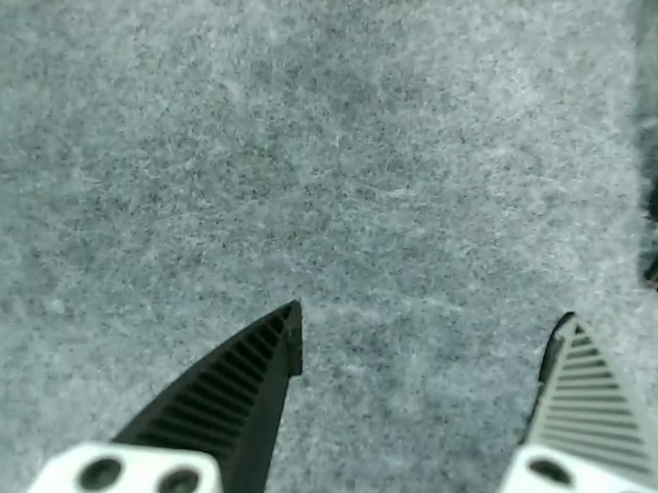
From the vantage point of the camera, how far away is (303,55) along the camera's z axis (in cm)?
15.2

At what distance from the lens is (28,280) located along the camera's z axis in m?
0.154

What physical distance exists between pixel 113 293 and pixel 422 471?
4.48 inches

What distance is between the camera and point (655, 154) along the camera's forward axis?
0.150 metres

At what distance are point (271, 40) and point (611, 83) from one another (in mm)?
108

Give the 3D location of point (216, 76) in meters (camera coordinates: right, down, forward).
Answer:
(-0.036, -0.055, 0.153)

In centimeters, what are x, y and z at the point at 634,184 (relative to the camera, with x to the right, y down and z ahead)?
(9.5, -1.9, 15.0)

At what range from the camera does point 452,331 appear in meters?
0.151

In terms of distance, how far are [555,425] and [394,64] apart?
114 mm

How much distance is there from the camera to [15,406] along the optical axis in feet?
0.506

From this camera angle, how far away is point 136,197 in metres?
0.154

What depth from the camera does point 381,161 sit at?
0.151 metres

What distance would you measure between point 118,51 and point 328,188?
0.266 feet

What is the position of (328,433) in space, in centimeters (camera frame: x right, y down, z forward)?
(0.0, 6.0, 15.2)

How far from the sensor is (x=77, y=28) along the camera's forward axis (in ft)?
0.506

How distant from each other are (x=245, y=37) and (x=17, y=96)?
0.252ft

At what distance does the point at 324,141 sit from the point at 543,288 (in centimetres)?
8.3

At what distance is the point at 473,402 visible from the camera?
0.151 m
